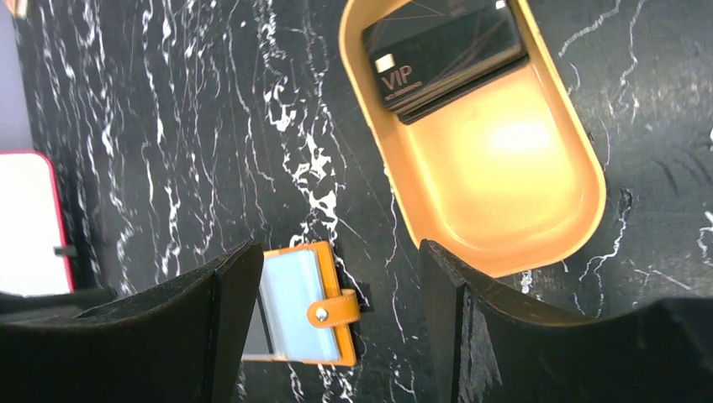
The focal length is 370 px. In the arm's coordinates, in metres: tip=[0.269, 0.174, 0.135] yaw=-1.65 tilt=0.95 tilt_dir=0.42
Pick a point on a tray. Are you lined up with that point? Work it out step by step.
Tray: at (538, 211)
Where the gripper would land if lowered vertically: (425, 222)
Gap right in the image ≈ 0.061 m
Gap up in the image ≈ 0.008 m
Image right, in the arm's axes = (cos(yaw), sin(yaw)) = (cos(-1.65), sin(-1.65)) = (-0.079, -0.997)
Image up, in the arm's axes = (-sin(yaw), cos(yaw)) = (0.997, -0.079)
Move = gap right × image right + gap up × image up = 0.061 × (-0.079, -0.997) + 0.008 × (0.997, -0.079) = (0.003, -0.061) m
Target = tip + move = (0.269, 0.174) + (0.003, -0.061) = (0.272, 0.113) m
Distance to move = √(0.003² + (-0.061)²) = 0.061 m
Lined up (within 0.02 m)? 0.061 ≥ 0.02, so no
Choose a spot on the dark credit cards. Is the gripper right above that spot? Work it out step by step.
Dark credit cards: at (445, 52)
Where the gripper would land if lowered vertically: (425, 222)
Gap right in the image ≈ 0.012 m
Gap up in the image ≈ 0.100 m
Image right, in the arm's axes = (cos(yaw), sin(yaw)) = (cos(-1.65), sin(-1.65)) = (-0.079, -0.997)
Image up, in the arm's axes = (-sin(yaw), cos(yaw)) = (0.997, -0.079)
Move = gap right × image right + gap up × image up = 0.012 × (-0.079, -0.997) + 0.100 × (0.997, -0.079) = (0.099, -0.020) m
Target = tip + move = (0.269, 0.174) + (0.099, -0.020) = (0.368, 0.154) m
Distance to move = √(0.099² + (-0.020)²) = 0.101 m
Lined up (within 0.02 m)? 0.101 ≥ 0.02, so no
